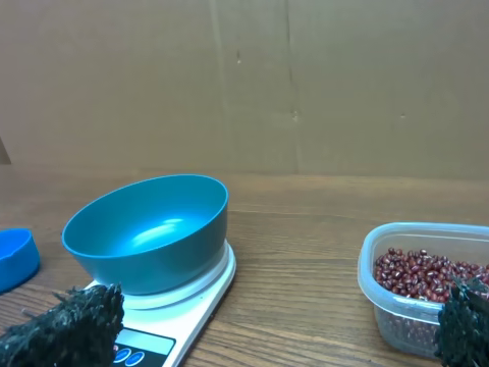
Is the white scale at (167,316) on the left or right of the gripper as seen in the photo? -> Left
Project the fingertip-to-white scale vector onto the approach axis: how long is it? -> Around 16.2 centimetres
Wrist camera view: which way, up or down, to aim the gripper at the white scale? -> Down
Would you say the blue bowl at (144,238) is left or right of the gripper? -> Left
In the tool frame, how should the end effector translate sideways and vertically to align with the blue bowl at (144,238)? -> Left by 17.7 centimetres and down by 16.2 centimetres
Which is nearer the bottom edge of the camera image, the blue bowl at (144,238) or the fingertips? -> The fingertips
